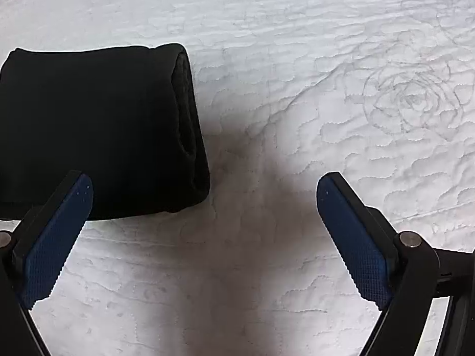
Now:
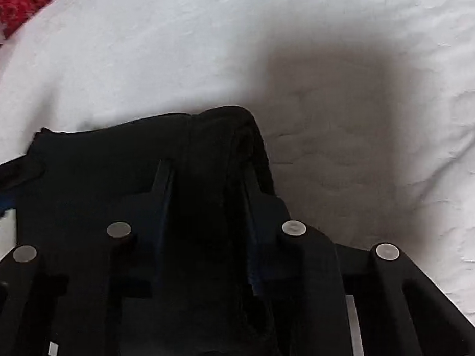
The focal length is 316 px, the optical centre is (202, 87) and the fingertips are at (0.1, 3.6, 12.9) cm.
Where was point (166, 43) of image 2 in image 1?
[133, 11]
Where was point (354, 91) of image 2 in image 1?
[256, 49]
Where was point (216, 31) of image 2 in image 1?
[174, 9]
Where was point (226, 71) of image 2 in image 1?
[173, 32]
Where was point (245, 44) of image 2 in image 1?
[191, 18]
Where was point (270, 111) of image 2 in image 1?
[200, 56]
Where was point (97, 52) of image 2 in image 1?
[65, 14]
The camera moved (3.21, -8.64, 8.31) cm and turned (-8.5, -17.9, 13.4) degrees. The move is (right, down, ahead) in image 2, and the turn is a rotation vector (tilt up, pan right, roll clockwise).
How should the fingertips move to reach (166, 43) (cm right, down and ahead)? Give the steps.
Match in image 1: (133, 11)
Lens distortion: small
Without the rotation = (133, 11) rotated by (8.5, 17.9, -13.4) degrees = (210, -31)
Disparity in y = -31 - 43 = -74 px
Pixels from centre = -31 - 87 = -118 px
Depth = (focal length · move down - pixels from centre · move ahead) / disparity = (316 · (-8.64) - (-118) · 8.31) / (-74) = (-2730.24 - (-980.58)) / (-74) = -1749.66 / (-74) = 23.6 cm
Right of the camera = (x - centre x) · depth / focal length = (166 - 202) · 23.6 / 316 = -2.7 cm
Down from the camera = (y - centre y) · depth / focal length = (43 - 87) · 23.6 / 316 = -3.3 cm
From the fingertips = (right, down, depth) - fingertips = (-2.7, -3.3, 23.6) - (0.1, 3.6, 12.9) = (-2.8, -6.9, 10.7) cm
Is that point where the fingertips would close? no
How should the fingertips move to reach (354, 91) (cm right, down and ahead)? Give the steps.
Match in image 1: (256, 49)
Lens distortion: noticeable, but triangulation still works here
Without the rotation = (256, 49) rotated by (8.5, 17.9, -13.4) degrees = (352, -33)
Disparity in y = -33 - 91 = -124 px
Pixels from centre = -33 - 87 = -120 px
Depth = (focal length · move down - pixels from centre · move ahead) / disparity = (316 · (-8.64) - (-120) · 8.31) / (-124) = (-2730.24 - (-997.2)) / (-124) = -1733.04 / (-124) = 14.0 cm
Right of the camera ≈ 7.4 cm
Down from the camera ≈ 0.2 cm
From the fingertips = (right, down, depth) - fingertips = (7.4, 0.2, 14.0) - (0.1, 3.6, 12.9) = (7.3, -3.4, 1.1) cm
Is that point where the fingertips would close? no
